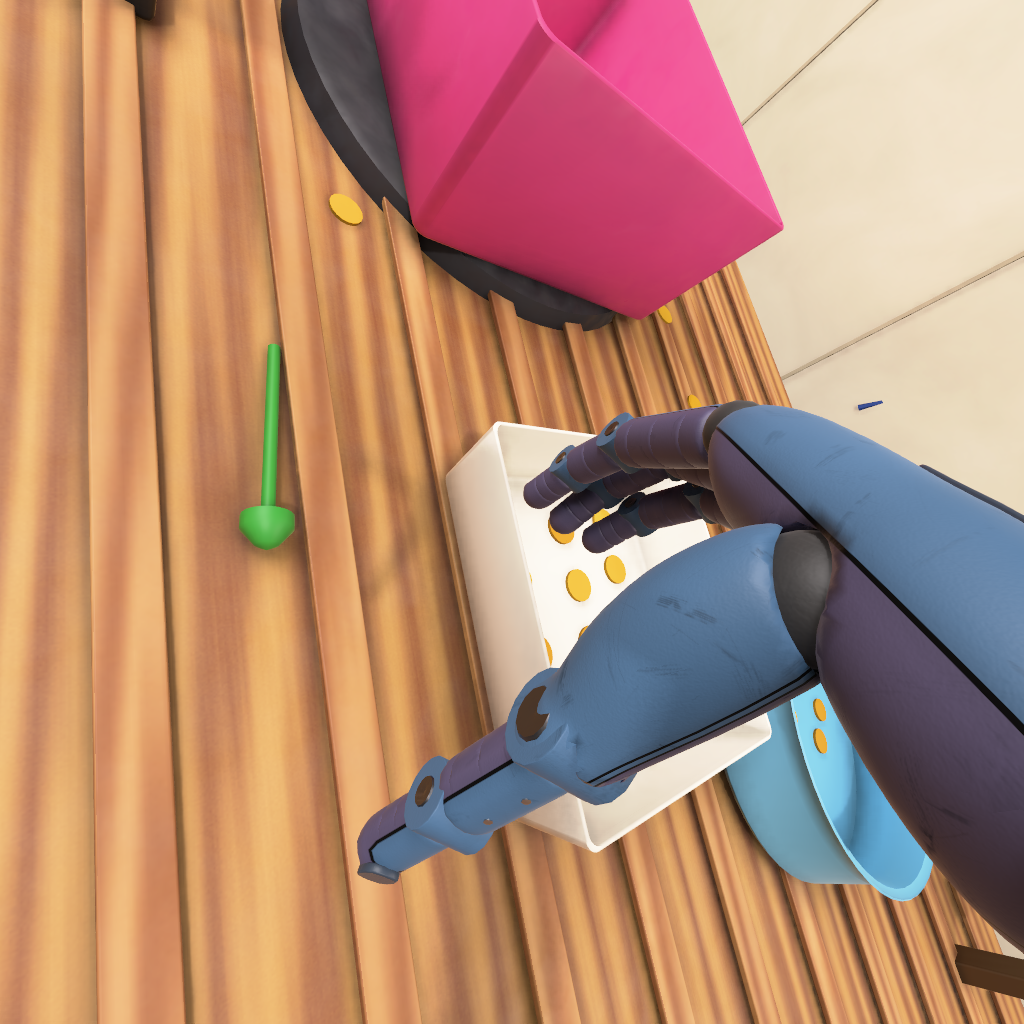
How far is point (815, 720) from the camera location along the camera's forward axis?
0.760m

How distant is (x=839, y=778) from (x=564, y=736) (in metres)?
0.871

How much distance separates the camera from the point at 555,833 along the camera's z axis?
0.370 metres

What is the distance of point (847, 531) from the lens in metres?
0.076

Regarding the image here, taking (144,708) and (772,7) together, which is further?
(772,7)

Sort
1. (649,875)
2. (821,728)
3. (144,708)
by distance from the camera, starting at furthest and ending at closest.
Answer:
(821,728) → (649,875) → (144,708)

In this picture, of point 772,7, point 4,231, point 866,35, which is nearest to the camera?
point 4,231

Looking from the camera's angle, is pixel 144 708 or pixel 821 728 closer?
pixel 144 708

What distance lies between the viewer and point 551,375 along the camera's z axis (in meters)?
0.670

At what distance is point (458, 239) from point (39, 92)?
1.134 feet

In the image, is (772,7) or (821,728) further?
(772,7)

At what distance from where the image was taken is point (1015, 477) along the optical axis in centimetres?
113.6

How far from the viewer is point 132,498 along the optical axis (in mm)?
329

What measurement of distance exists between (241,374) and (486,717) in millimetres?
344

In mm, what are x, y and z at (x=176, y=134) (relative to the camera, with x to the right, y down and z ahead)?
(-290, -327, 447)

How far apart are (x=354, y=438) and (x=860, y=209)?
156.5cm

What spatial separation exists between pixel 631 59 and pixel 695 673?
1065 millimetres

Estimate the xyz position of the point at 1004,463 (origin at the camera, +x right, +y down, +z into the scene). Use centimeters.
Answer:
(109.5, -10.8, 114.9)

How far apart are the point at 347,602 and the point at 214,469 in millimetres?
137

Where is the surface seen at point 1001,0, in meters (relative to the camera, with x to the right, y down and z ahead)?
(1.088, -1.137, 1.149)

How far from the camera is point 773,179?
4.996ft

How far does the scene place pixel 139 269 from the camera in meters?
0.378

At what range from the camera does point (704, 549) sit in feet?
0.289
